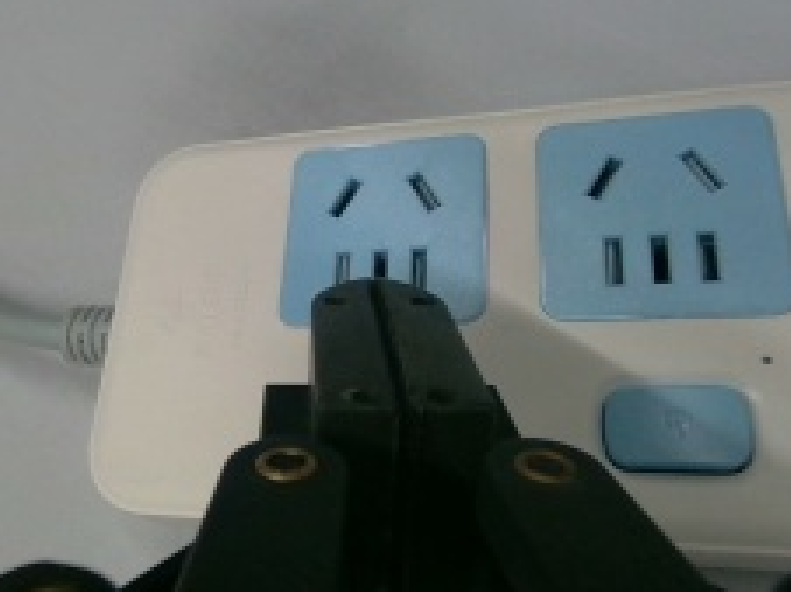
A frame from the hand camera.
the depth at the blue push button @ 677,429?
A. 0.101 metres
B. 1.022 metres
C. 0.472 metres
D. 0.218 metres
A
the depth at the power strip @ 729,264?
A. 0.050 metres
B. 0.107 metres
B
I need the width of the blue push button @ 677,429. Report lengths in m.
0.011 metres
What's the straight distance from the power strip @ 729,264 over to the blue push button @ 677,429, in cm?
2.5 centimetres
